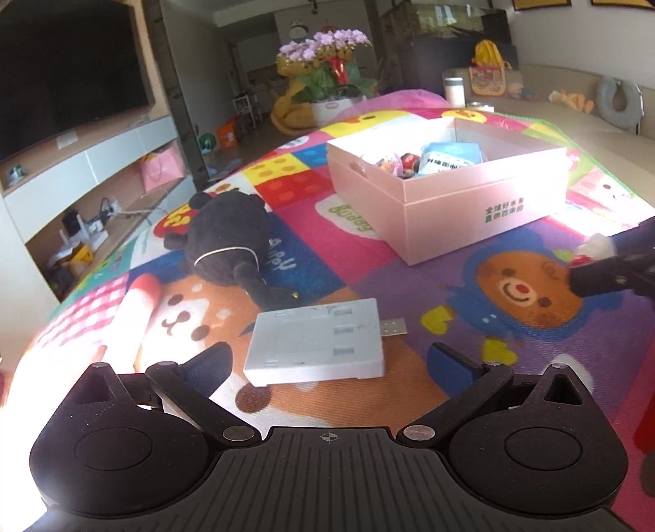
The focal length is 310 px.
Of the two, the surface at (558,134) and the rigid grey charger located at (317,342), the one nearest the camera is the rigid grey charger located at (317,342).
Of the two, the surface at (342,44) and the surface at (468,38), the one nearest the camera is the surface at (342,44).
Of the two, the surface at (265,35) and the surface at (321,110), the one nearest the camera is the surface at (321,110).
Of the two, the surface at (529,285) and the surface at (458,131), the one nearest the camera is the surface at (529,285).
